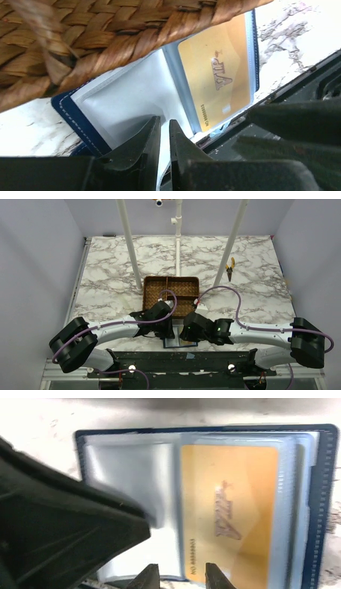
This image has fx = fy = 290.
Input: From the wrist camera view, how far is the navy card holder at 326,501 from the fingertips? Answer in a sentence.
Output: I'd put it at 83 mm.
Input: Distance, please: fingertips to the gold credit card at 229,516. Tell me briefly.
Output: My estimate: 41 mm.
